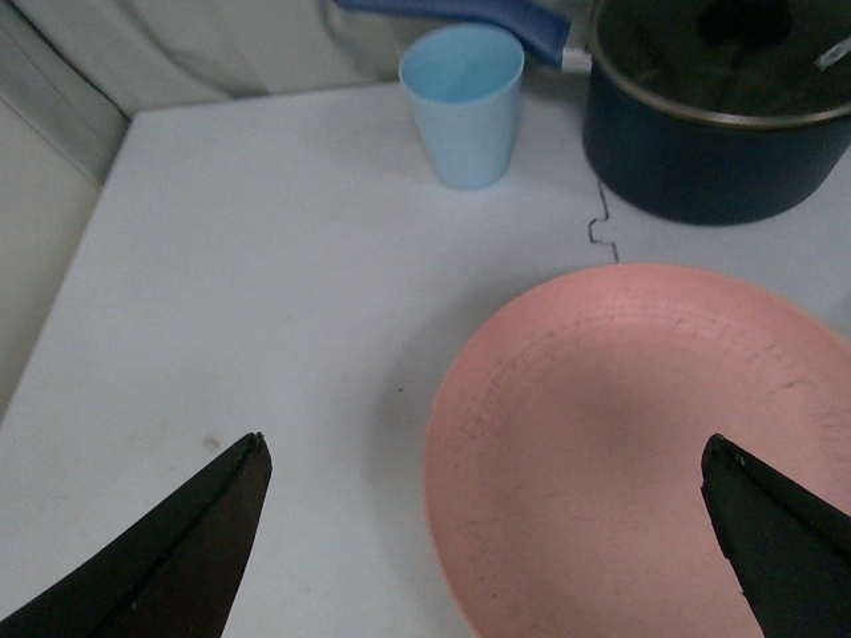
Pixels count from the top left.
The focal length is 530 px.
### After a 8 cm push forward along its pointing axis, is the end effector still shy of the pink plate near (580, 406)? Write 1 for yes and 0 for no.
1

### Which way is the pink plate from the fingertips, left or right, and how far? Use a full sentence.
To line the gripper up with the pink plate, it needs to move 7.6 cm right.

